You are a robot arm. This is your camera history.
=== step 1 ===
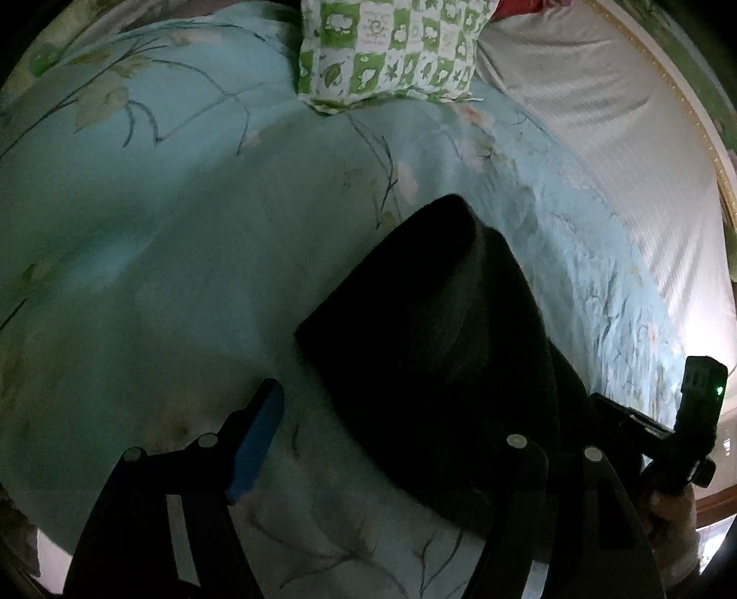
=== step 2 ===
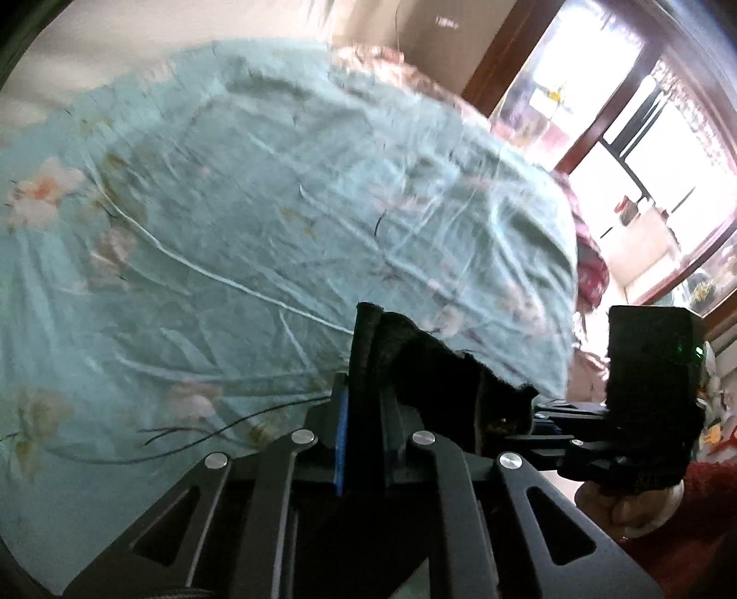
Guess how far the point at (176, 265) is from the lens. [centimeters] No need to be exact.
17
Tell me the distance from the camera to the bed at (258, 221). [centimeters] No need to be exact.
21
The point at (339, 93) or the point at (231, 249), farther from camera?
point at (339, 93)
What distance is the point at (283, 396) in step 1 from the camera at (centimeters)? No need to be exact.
11
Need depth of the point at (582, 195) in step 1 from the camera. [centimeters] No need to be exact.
39
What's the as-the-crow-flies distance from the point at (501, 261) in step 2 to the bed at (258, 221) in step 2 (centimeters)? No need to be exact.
23
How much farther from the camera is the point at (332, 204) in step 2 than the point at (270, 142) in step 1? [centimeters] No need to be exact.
7
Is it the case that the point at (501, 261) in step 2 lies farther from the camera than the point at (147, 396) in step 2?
yes
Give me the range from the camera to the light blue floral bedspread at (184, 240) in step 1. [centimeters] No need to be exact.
12
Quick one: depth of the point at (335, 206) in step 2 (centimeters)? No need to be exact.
23
